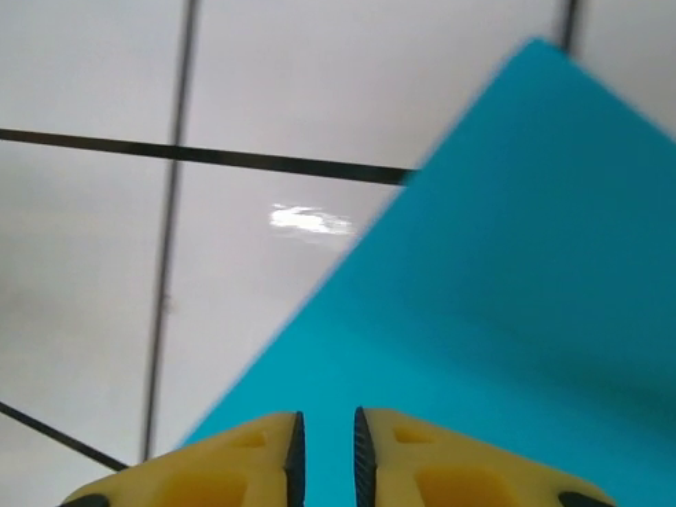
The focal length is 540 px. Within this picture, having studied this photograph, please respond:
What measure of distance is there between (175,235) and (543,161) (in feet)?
0.330

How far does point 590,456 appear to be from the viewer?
11.0cm

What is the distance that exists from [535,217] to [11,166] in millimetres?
177

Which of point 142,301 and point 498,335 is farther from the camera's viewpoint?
point 142,301

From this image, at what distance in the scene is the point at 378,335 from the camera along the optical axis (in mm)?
129

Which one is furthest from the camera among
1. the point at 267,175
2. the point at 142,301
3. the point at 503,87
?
the point at 142,301

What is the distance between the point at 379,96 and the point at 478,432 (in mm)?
78

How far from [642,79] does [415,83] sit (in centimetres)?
4.5

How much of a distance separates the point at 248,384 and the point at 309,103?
76 millimetres

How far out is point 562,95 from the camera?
0.109 meters

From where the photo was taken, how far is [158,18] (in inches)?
6.11

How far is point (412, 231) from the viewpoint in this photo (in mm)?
124

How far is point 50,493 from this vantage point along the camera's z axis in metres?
0.186

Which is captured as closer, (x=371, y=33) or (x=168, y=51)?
(x=371, y=33)

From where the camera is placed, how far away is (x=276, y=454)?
0.074m

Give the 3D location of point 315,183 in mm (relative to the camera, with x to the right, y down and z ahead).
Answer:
(-6, -17, 135)

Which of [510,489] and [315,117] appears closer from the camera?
[510,489]

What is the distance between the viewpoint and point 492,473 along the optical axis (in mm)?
71

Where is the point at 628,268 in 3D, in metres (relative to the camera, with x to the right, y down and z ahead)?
(0.056, 0.003, 0.105)

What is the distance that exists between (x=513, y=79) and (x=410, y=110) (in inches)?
0.90

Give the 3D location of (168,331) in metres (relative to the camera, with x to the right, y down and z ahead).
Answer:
(-0.050, 0.023, 0.158)

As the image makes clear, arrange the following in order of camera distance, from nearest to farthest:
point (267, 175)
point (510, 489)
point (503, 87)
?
point (510, 489)
point (503, 87)
point (267, 175)

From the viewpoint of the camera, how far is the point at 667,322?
0.339 feet
